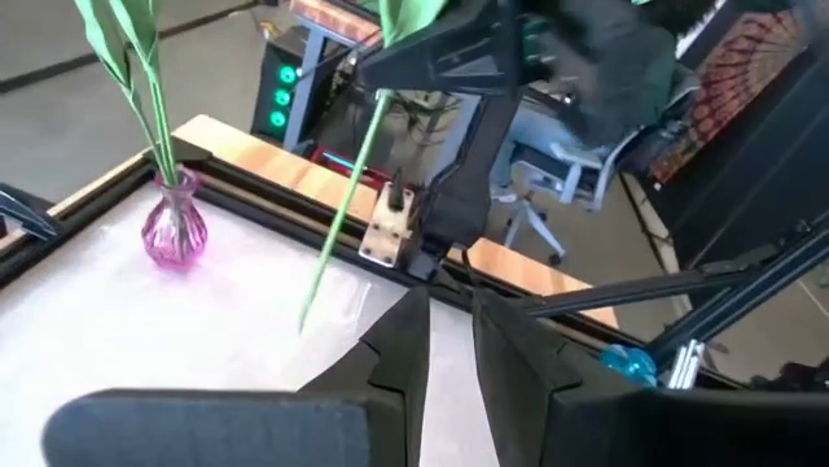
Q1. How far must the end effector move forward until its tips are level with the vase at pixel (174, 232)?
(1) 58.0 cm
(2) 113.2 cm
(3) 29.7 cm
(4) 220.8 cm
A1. (3)

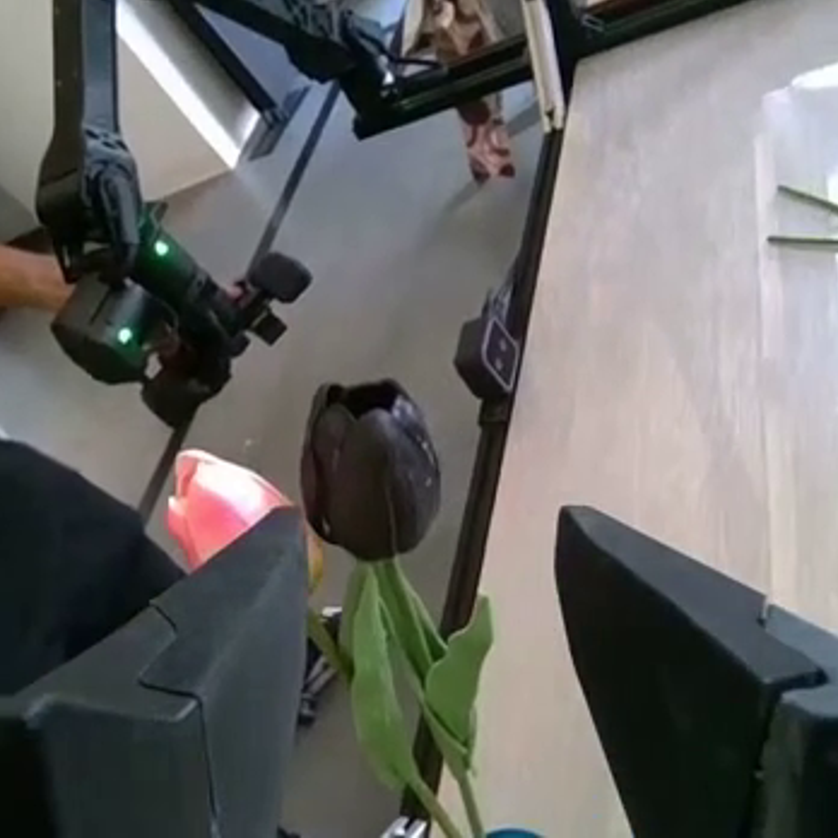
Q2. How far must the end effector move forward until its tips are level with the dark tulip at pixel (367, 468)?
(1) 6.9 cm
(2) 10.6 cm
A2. (1)

